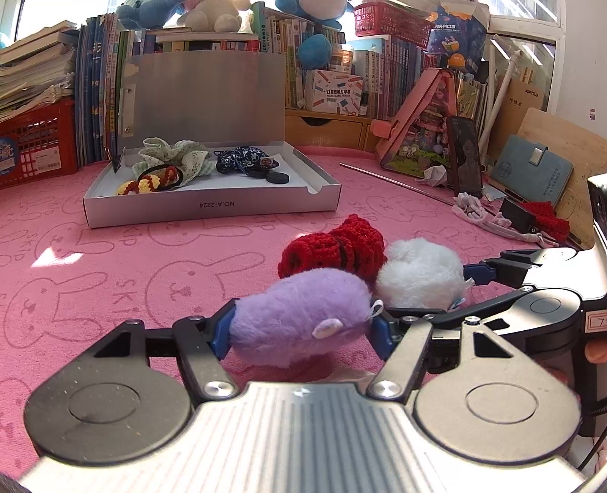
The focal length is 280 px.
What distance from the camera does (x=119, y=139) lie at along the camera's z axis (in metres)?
0.396

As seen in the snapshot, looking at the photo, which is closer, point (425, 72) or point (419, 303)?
point (419, 303)

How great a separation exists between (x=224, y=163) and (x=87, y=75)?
0.328 m

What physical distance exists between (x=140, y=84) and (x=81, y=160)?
0.180 metres

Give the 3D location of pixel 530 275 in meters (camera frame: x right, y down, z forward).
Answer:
(0.150, 0.025, 0.142)

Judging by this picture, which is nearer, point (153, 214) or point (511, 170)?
point (153, 214)

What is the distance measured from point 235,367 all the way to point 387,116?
0.688 metres

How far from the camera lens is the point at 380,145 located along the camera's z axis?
594 mm

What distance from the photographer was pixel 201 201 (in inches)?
10.90

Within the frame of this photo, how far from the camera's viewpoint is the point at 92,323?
150 mm

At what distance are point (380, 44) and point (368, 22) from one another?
0.298 feet

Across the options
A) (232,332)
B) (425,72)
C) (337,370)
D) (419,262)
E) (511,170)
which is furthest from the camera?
(511,170)

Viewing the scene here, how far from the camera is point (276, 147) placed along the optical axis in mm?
501

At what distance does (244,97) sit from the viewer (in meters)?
0.471

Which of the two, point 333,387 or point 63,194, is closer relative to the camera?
point 333,387

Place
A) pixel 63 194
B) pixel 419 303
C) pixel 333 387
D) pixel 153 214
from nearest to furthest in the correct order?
pixel 333 387 < pixel 419 303 < pixel 153 214 < pixel 63 194

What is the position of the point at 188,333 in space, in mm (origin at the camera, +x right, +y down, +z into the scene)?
(-39, 32, 87)

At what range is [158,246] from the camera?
0.237 metres

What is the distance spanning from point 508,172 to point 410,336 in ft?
2.383

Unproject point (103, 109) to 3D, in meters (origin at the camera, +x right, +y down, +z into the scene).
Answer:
(-0.358, -0.231, 0.376)

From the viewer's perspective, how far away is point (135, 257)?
0.718 ft

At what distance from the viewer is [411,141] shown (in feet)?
1.736

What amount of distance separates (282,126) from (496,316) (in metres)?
0.483
